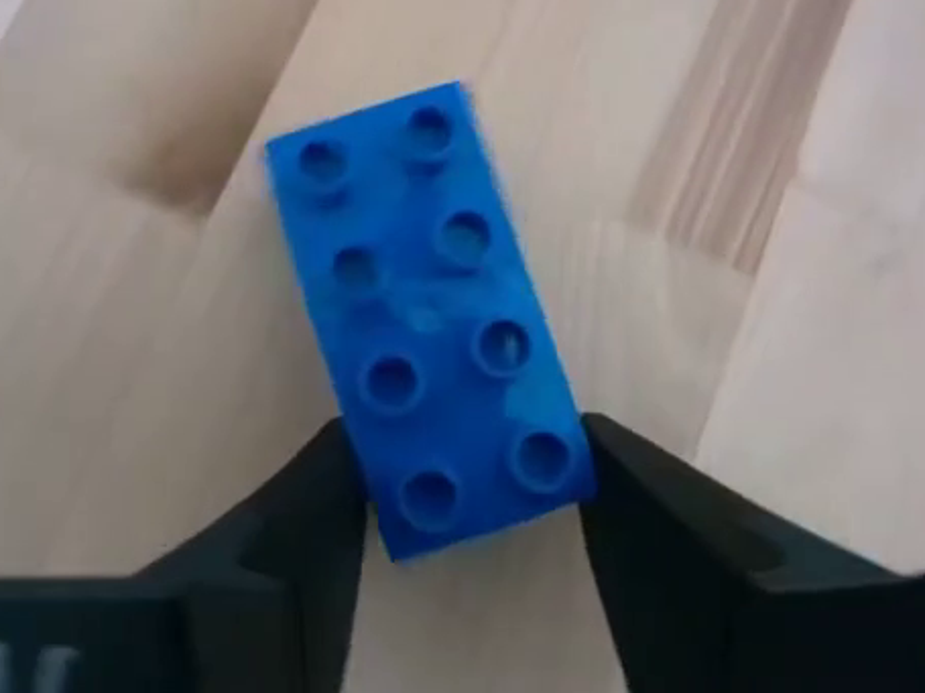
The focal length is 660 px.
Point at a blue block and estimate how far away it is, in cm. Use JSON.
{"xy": [460, 411], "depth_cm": 8.7}
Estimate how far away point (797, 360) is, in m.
0.117
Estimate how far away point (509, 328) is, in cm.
9.0
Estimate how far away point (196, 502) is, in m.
0.103
